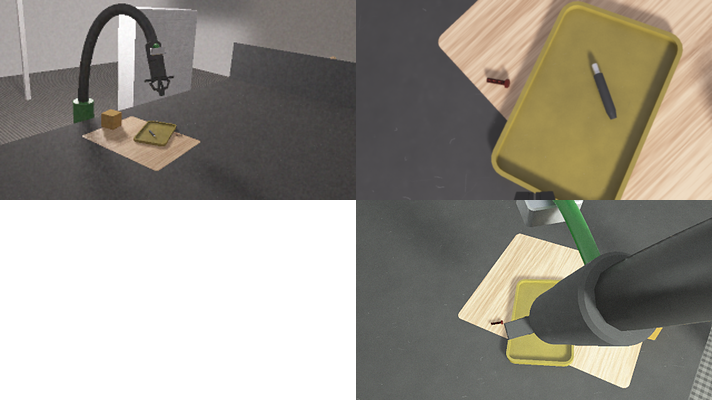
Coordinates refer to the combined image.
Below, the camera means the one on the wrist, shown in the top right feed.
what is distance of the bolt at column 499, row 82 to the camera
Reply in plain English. Along the camera's viewing axis, the bolt at column 499, row 82 is 11 inches out.
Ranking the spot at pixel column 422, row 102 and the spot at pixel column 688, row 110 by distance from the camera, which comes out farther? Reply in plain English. Of the spot at pixel column 422, row 102 and the spot at pixel column 688, row 110, the more remote from the camera is the spot at pixel column 422, row 102.
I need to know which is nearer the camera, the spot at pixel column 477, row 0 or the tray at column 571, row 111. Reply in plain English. Between the spot at pixel column 477, row 0 and the tray at column 571, row 111, the one more in the foreground is the tray at column 571, row 111.
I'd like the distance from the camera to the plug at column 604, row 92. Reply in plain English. The depth of the plug at column 604, row 92 is 11 inches.
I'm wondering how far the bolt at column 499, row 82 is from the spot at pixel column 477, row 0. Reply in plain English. Taking depth into account, the spot at pixel column 477, row 0 and the bolt at column 499, row 82 are 4 inches apart.
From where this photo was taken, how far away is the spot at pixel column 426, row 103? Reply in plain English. From where the picture was taken, the spot at pixel column 426, row 103 is about 12 inches away.
